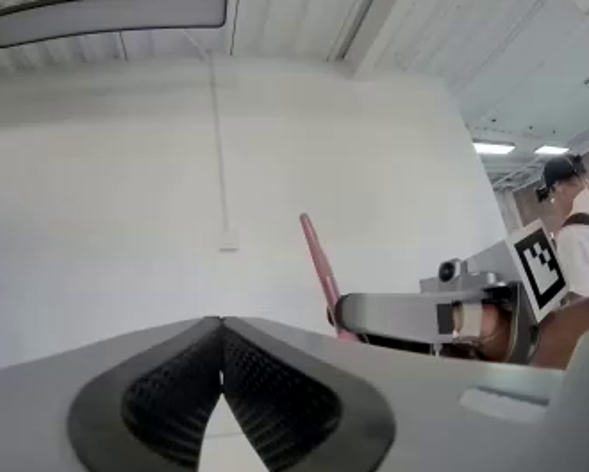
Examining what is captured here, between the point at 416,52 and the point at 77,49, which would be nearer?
the point at 77,49

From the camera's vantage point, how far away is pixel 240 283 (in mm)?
1226

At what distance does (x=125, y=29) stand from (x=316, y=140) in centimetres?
118.8

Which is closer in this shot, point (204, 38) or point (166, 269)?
point (166, 269)

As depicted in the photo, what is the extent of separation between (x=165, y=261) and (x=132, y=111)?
901 mm

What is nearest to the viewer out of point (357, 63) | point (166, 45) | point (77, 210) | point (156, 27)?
point (156, 27)

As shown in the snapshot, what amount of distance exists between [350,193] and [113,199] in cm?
126.5

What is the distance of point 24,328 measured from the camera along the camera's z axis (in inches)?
33.23

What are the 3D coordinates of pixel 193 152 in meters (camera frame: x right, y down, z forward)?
(-0.519, -0.433, 1.291)

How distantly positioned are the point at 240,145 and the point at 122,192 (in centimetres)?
67.7

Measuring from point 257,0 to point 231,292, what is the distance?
1.62 meters

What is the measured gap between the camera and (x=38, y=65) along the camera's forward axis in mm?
1045

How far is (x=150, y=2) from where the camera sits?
0.75 meters

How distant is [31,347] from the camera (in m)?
0.84

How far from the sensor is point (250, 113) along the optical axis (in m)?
1.46

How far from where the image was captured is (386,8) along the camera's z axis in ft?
4.40

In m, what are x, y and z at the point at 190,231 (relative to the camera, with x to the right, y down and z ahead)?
(-0.484, -0.012, 1.201)

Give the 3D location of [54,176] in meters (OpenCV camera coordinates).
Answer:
(-1.237, -0.276, 1.018)

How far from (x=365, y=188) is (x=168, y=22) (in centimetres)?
134.4

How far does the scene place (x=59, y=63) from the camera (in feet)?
3.65

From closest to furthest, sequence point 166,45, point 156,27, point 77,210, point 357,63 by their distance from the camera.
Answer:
point 156,27 < point 77,210 < point 166,45 < point 357,63

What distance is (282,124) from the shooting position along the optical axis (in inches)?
59.25

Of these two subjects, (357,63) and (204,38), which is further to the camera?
(357,63)
